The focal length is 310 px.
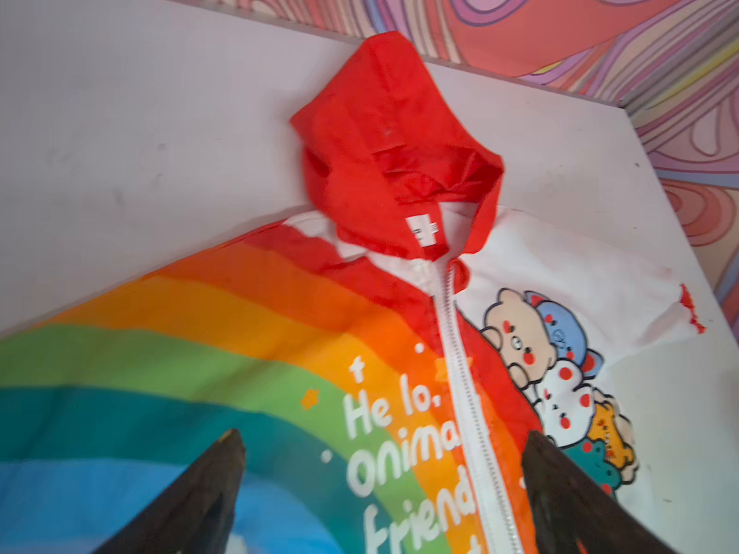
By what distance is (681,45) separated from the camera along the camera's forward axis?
523 mm

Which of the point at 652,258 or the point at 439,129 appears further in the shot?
the point at 652,258

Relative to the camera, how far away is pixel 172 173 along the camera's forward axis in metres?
0.26

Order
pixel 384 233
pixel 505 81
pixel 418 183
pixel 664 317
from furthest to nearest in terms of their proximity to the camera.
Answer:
pixel 505 81 > pixel 664 317 > pixel 418 183 > pixel 384 233

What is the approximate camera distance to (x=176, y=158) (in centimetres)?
26.4

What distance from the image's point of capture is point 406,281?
298mm

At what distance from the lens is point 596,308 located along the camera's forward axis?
0.39 m

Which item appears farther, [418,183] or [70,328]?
[418,183]

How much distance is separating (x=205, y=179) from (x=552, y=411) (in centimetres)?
38.2

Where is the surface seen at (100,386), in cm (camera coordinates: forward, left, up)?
(19.0, 16.0, -6.1)

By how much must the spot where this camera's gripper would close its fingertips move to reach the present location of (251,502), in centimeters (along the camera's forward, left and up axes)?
(10.8, 7.8, -8.7)

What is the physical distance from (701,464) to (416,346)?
1.322 ft

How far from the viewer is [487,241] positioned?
35.9 centimetres

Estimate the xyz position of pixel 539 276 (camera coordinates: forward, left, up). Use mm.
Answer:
(368, -205, 1)

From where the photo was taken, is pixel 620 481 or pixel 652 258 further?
pixel 652 258

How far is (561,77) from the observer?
1.773 feet

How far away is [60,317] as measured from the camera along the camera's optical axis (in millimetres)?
197

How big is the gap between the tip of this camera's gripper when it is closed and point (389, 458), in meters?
0.17

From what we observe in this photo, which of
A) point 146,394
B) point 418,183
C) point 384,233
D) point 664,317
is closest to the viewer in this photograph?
point 146,394

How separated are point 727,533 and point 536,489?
498 millimetres

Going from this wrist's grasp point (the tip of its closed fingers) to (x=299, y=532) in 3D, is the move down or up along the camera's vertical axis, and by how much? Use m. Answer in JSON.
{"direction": "down", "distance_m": 0.107}

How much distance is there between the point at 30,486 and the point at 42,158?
0.20 meters

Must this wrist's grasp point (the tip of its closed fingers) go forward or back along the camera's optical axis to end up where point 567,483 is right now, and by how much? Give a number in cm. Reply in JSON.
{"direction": "back", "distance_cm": 2.4}

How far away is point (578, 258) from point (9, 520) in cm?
54.2

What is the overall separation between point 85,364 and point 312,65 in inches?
13.28

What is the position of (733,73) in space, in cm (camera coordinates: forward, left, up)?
(51.4, -63.1, 33.0)

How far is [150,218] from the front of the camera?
0.24 m
